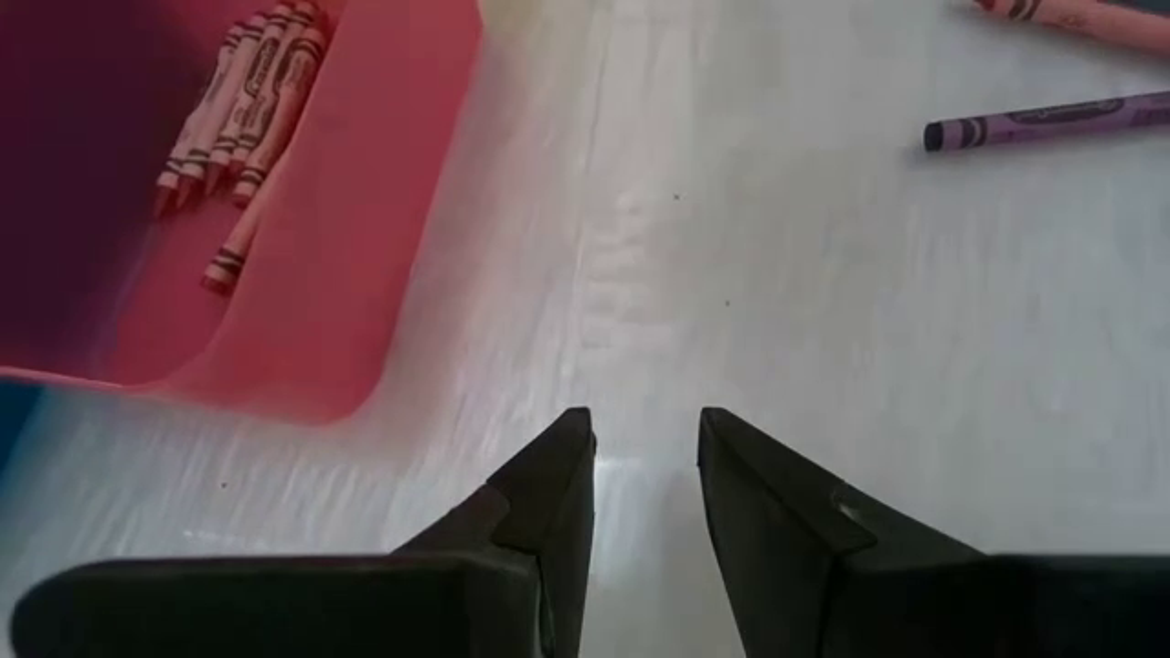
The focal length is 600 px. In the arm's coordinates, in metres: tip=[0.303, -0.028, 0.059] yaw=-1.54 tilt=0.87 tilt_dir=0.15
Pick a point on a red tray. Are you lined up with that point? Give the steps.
Red tray: pixel (368, 275)
Spot straight below the gripper: (658, 507)
Error right in the image ~ -0.076 m
Error up in the image ~ 0.059 m
Image right, in the arm's axes = (cos(yaw), sin(yaw)) = (cos(-1.54), sin(-1.54)) = (0.031, -1.000)
Image up, in the arm's axes = (-sin(yaw), cos(yaw)) = (1.000, 0.031)
Move = error right * image right + error up * image up = -0.076 * (0.031, -1.000) + 0.059 * (1.000, 0.031) = (0.057, 0.078) m
Target = tip + move = (0.303, -0.028) + (0.057, 0.078) = (0.360, 0.050) m
Length of the move = sqrt(0.057**2 + 0.078**2) = 0.097 m
Lined up (within 0.02 m)? 0.097 >= 0.02, so no
